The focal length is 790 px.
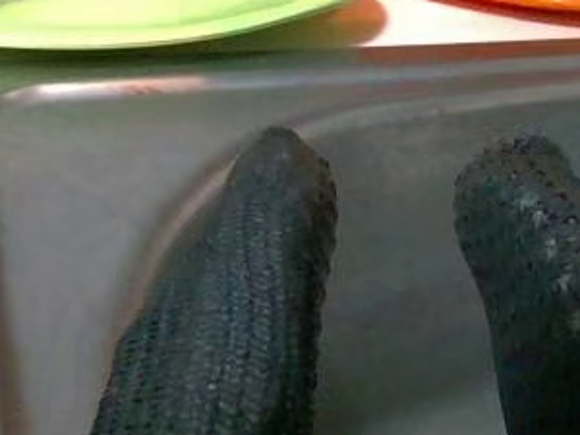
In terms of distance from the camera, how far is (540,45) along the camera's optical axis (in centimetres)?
28.7

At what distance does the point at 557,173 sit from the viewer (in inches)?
3.40

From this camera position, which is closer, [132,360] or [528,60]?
[132,360]

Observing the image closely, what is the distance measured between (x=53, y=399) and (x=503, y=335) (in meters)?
0.079

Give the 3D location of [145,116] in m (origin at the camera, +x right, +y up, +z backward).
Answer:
(-0.039, 0.027, -0.213)

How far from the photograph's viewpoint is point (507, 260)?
83 millimetres

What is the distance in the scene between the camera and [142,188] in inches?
7.33

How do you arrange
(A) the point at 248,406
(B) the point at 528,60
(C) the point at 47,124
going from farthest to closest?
(B) the point at 528,60, (C) the point at 47,124, (A) the point at 248,406

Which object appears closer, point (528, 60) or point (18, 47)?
point (18, 47)

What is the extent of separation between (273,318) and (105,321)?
0.088 meters

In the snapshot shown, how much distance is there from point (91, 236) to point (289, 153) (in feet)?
0.272

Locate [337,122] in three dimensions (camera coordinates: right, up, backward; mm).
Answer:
(14, 28, -232)

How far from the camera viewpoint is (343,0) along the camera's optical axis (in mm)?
265

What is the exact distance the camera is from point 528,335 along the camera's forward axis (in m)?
0.077

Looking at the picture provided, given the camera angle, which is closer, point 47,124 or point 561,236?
point 561,236

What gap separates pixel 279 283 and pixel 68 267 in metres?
0.097

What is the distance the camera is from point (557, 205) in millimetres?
80

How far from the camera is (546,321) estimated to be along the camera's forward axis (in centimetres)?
7.3

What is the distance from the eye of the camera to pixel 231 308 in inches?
2.68

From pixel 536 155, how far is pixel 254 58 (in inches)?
6.62

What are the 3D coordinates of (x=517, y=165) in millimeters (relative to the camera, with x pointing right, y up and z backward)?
(26, 6, -89)

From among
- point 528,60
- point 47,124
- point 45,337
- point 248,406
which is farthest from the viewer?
point 528,60
